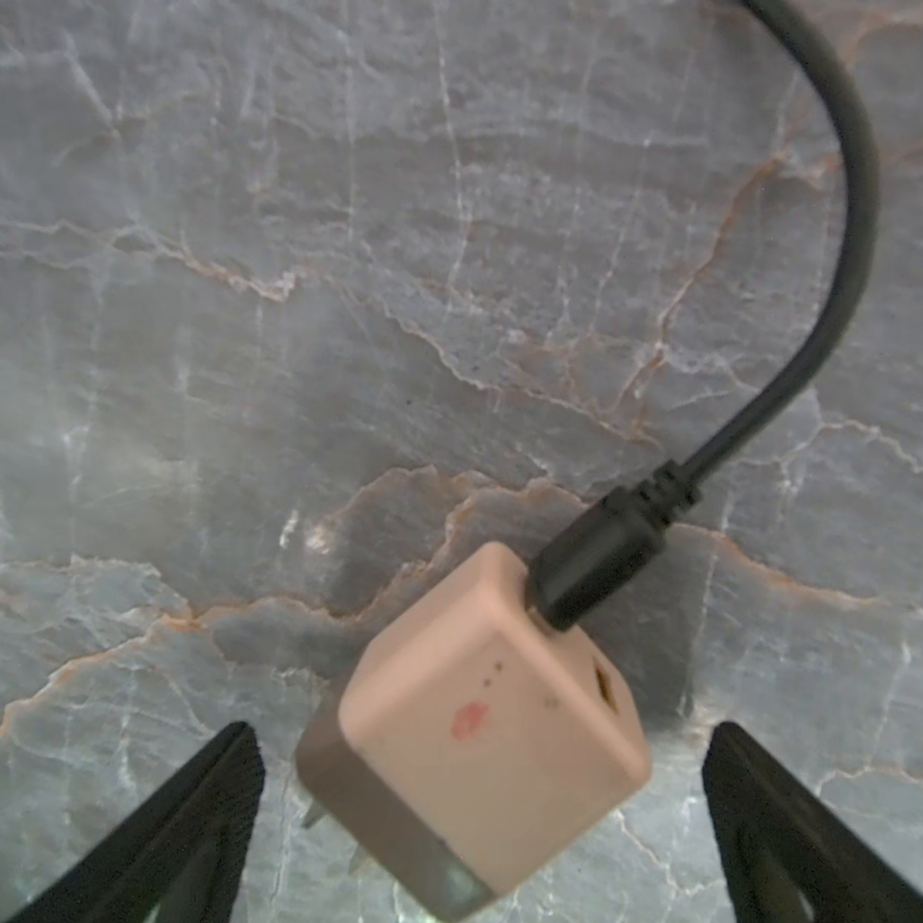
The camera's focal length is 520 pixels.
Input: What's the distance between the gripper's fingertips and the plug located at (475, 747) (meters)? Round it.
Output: 0.02
